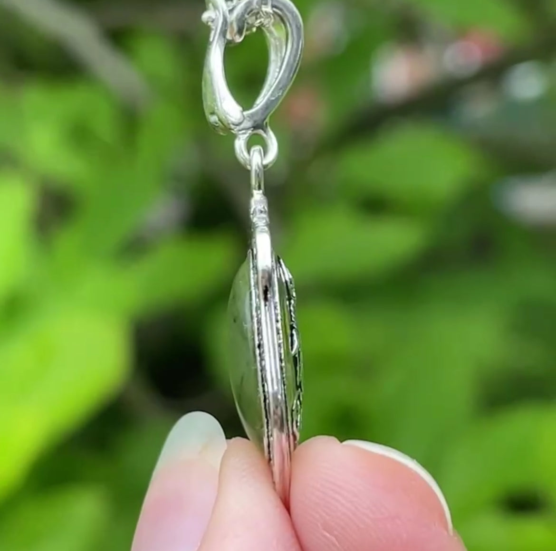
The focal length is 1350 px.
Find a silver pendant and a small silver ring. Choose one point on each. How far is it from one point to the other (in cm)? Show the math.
Silver pendant: at (265, 349), depth ~ 11.5 cm
Small silver ring: at (257, 168), depth ~ 12.0 cm
Difference in the image plane ~ 1.6 cm
Depth difference = 12.0 - 11.5 = 0.5 cm
Total distance = sqrt(difference in the image plane**2 + depth difference**2) = sqrt(1.6**2 + 0.5**2) = 1.7 cm
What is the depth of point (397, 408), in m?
0.18
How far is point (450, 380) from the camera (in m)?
0.18
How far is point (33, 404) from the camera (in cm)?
15.5
